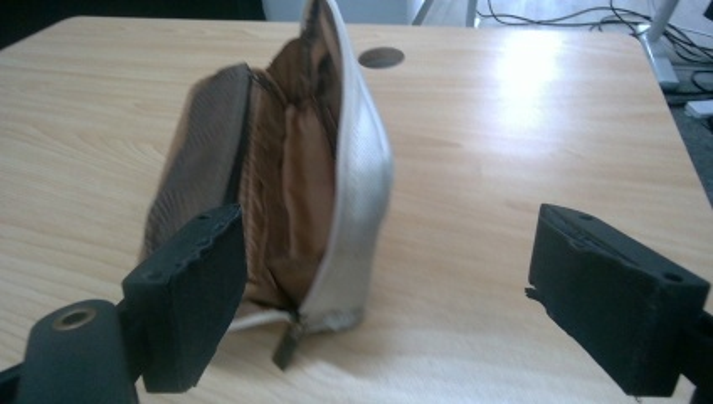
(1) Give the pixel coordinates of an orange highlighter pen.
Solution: I can't tell, because I don't see any orange highlighter pen.
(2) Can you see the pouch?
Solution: Yes.
